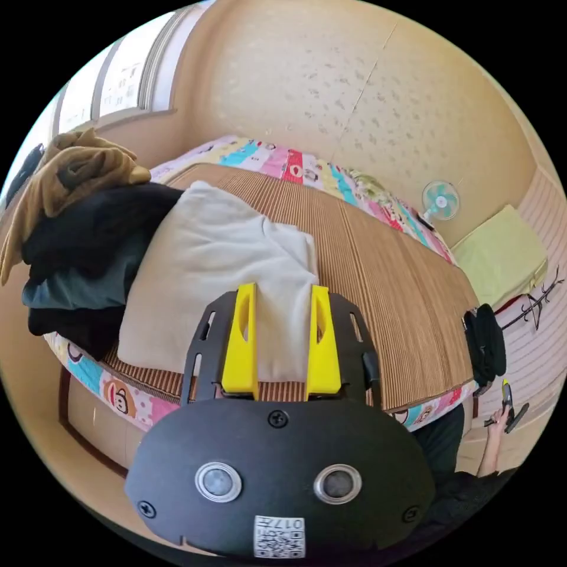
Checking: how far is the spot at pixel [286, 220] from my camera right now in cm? 51.5 centimeters
